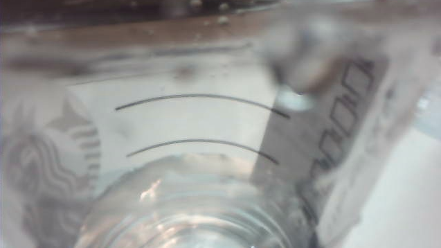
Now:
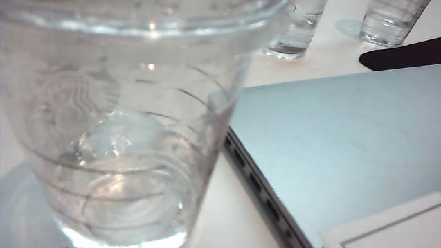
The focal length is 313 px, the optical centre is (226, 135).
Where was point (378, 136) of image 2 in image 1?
out of view
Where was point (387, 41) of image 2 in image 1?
out of view
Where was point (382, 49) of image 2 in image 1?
out of view
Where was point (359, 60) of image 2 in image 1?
out of view
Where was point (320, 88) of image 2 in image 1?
out of view
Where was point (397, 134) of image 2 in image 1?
out of view
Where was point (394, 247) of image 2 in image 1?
out of view
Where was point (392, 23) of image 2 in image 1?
out of view
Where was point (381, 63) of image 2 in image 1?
out of view
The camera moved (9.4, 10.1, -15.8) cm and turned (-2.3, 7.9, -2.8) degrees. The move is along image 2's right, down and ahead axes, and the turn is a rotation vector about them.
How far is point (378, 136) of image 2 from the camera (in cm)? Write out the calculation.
Match in image 1: out of view, so can't triangulate
Estimated depth ≈ 22.9 cm
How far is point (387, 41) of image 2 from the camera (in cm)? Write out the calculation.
Match in image 1: out of view, so can't triangulate
Estimated depth ≈ 43.4 cm
